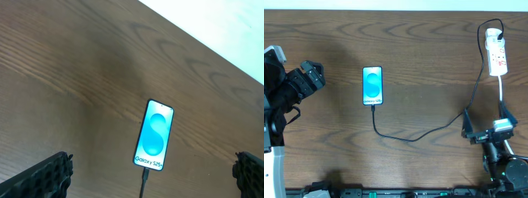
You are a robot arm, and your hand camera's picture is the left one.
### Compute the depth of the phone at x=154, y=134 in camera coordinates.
423 mm

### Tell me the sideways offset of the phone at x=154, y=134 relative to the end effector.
8 mm right

